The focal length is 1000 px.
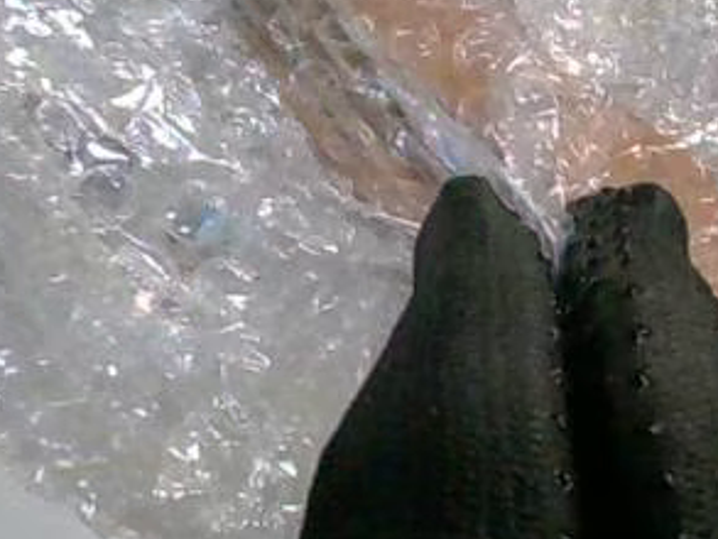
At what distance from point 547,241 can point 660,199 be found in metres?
0.01

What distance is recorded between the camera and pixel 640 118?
12.0 centimetres

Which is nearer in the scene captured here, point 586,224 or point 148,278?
point 586,224

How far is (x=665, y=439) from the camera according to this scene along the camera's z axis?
0.06m

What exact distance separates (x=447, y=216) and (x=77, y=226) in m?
0.05

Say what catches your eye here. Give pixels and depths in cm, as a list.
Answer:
- crumpled bubble wrap (305,268): 11.9 cm

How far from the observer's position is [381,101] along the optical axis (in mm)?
120

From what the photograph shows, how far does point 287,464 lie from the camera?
11.4cm

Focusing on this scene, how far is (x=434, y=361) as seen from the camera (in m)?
0.07

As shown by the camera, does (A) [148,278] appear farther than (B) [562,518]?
Yes

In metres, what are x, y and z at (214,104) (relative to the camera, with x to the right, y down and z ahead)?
(-0.018, -0.021, 0.126)

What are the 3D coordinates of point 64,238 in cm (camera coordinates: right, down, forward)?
(-3.3, -0.4, 11.9)

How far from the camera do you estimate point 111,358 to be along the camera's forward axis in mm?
117

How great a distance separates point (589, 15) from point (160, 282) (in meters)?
0.07

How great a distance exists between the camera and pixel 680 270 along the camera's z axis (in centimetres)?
7.8

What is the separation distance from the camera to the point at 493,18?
125 mm

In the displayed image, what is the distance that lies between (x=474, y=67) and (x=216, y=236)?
37mm

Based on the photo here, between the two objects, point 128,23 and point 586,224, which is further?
point 128,23
